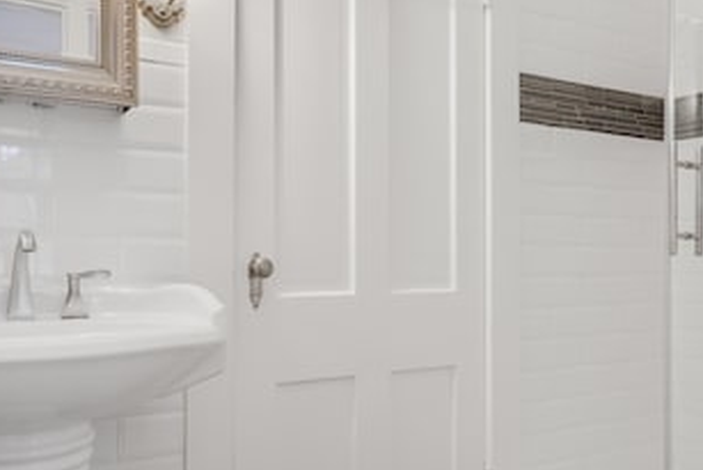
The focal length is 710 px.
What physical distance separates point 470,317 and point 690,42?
1.08 metres

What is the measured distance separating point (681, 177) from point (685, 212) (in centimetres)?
12

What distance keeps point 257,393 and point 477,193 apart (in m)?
0.89

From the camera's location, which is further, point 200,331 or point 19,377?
point 200,331

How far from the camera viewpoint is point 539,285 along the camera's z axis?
2.27m

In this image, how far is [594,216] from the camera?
2409 mm

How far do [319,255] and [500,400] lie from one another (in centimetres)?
75

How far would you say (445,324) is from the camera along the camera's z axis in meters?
2.08

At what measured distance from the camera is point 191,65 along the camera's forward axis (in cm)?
167

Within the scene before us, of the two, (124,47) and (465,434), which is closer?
(124,47)

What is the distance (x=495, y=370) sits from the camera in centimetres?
215

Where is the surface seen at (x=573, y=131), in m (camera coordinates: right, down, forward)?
(0.73, -0.33, 2.38)

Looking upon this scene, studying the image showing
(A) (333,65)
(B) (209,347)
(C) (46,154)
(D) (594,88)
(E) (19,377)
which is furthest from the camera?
(D) (594,88)

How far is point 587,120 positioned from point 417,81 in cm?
69

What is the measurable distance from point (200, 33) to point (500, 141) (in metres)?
0.97

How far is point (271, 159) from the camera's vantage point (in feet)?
5.89

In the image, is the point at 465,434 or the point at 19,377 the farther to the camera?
the point at 465,434

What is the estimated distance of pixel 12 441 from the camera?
3.68ft

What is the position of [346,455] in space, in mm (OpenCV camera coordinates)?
(-14, 597, 1912)

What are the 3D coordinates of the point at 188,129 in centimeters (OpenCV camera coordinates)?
(-38, -24, 167)

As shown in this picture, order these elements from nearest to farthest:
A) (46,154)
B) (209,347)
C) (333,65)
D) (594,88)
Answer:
(209,347)
(46,154)
(333,65)
(594,88)

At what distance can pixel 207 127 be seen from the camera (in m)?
1.68

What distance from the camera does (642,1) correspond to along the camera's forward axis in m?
2.56
